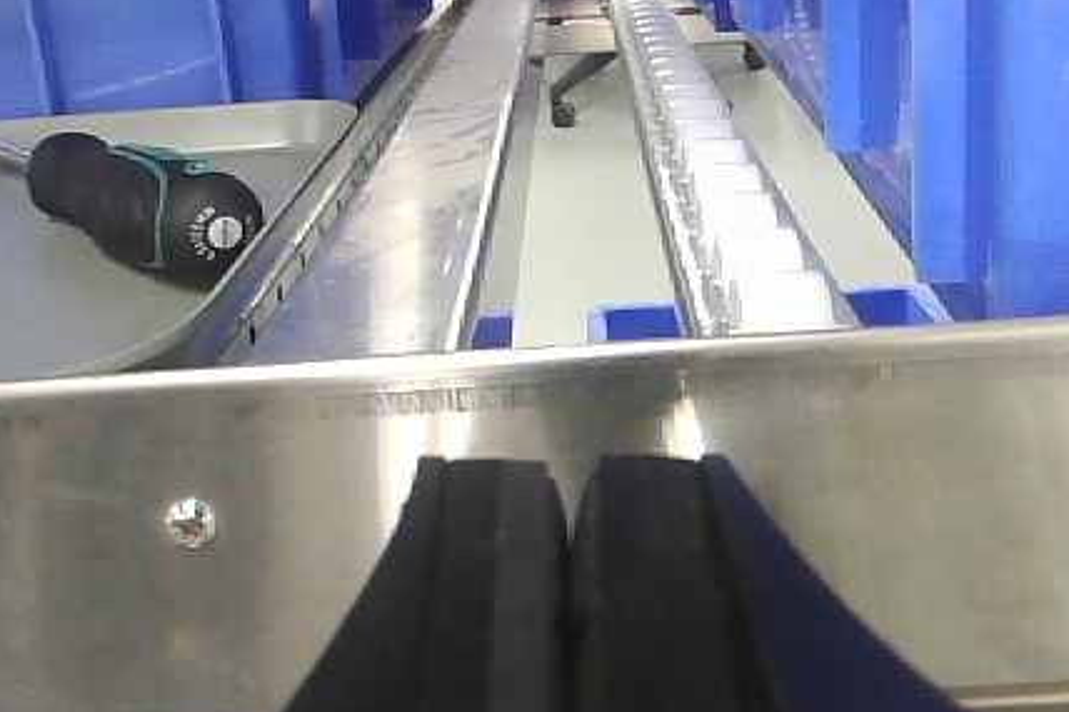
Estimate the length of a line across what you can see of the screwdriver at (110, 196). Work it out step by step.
Actual size ≈ 2.6 cm
Endpoints: (95, 239), (130, 145)
Size in the image = √((130 - 95)² + (239 - 145)²) = 100 px
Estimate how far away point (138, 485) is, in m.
0.21
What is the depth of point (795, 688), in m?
0.07
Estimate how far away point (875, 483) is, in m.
0.20
